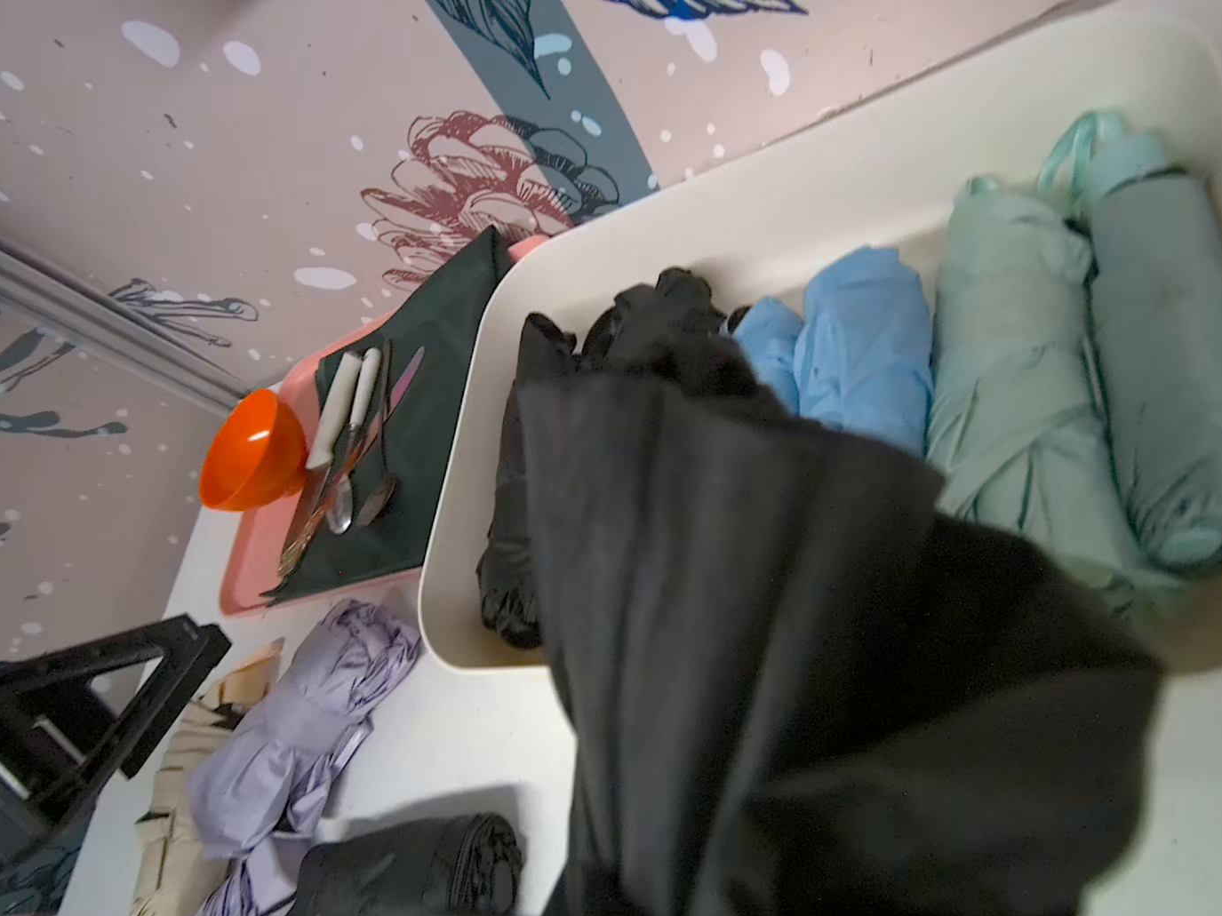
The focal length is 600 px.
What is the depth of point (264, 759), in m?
0.383
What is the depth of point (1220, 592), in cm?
21.1
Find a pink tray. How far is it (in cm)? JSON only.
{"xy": [260, 549], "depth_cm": 57.6}
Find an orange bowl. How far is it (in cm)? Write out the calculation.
Location: (254, 464)
Edge pixels: (248, 509), (263, 390)
Size in the image = √((263 - 248)² + (509 - 390)²) = 120 px
Real size ≈ 11.1 cm
Distance from the camera = focal length × real size / size in the image = 600 × 11.1 / 120 = 55.5 cm
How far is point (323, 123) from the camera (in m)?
0.485
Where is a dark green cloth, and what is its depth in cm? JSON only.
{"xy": [438, 316], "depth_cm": 54.3}
